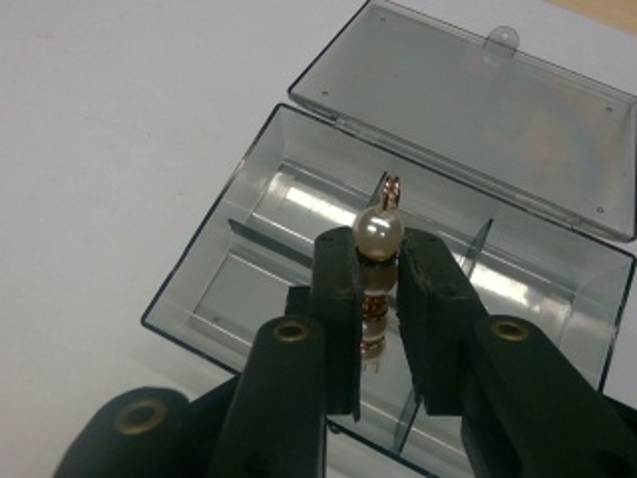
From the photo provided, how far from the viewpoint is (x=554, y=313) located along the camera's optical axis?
0.724 ft

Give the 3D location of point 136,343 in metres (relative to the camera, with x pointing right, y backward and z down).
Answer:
(-0.092, -0.223, 0.053)

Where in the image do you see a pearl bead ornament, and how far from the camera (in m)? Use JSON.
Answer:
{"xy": [377, 232], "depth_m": 0.099}

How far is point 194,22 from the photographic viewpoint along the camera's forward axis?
292 mm

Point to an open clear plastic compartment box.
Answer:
[206, 261]

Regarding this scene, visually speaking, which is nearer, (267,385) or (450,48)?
(267,385)

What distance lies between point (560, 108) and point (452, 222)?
3.86 inches

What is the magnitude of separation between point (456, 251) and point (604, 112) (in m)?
0.13

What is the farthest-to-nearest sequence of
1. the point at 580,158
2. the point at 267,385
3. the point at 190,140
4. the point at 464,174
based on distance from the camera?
the point at 190,140 → the point at 580,158 → the point at 464,174 → the point at 267,385

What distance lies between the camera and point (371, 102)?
0.745ft

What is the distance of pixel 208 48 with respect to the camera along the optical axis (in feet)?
0.93

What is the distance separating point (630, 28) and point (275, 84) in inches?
9.50

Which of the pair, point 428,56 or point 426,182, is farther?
point 428,56

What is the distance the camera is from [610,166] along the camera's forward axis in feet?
0.73

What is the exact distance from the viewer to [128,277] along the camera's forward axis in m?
0.23

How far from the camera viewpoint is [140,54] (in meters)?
0.28

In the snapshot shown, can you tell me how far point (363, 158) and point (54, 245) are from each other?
6.85 inches

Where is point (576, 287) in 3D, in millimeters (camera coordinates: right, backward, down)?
(137, -222, 26)

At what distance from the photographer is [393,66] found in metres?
0.25
